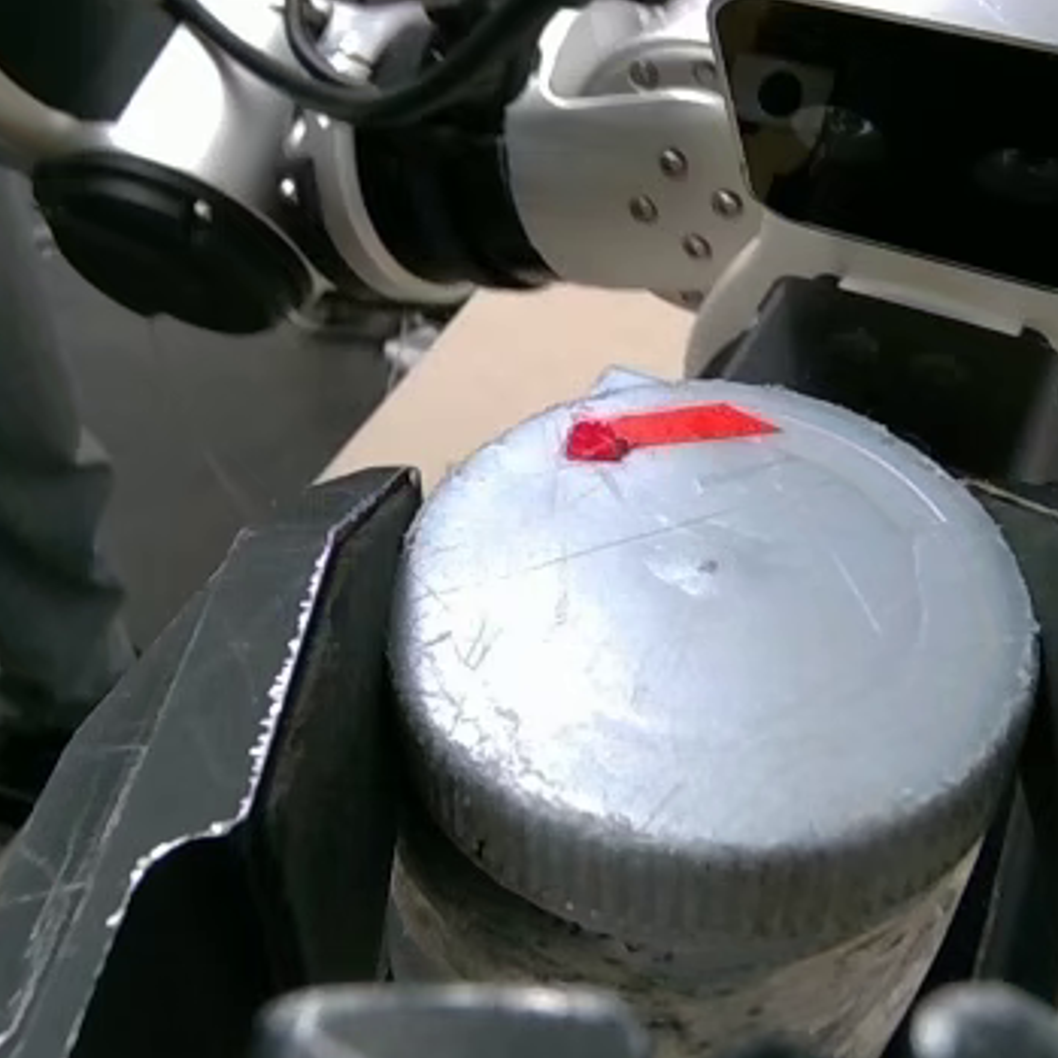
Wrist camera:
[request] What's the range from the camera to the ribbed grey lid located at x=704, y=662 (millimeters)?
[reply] 77 mm
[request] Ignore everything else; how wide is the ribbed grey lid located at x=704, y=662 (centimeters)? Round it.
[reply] 4 cm
